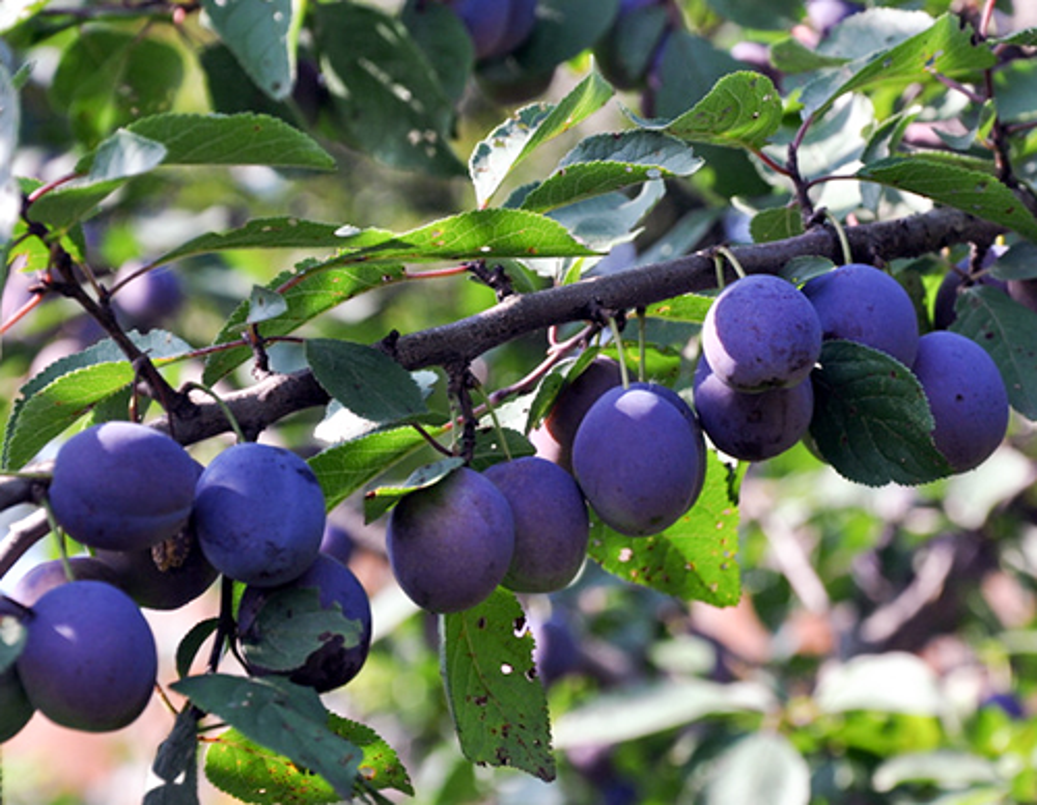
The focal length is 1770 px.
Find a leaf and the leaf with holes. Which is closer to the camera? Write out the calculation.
Leaf: at (233, 140), depth ≈ 45.2 cm
Leaf with holes: at (496, 687), depth ≈ 51.6 cm
Compare the depths: 45.2 < 51.6
Answer: leaf
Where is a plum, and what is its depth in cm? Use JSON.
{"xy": [88, 656], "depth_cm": 41.6}
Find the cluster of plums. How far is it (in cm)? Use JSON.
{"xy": [791, 347], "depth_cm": 45.8}
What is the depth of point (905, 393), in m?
0.479
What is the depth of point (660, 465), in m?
0.468
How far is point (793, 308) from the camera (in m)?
0.464
